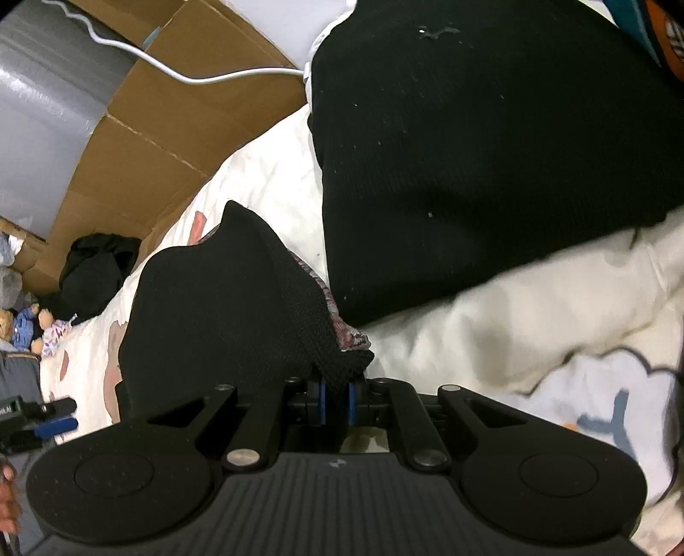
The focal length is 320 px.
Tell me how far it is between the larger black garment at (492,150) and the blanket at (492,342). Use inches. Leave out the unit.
3.6

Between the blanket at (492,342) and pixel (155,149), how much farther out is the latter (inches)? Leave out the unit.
9.8

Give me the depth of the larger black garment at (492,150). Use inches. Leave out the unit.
4.9

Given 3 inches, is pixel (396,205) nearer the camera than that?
No

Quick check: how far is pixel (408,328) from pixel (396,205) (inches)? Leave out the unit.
2.6

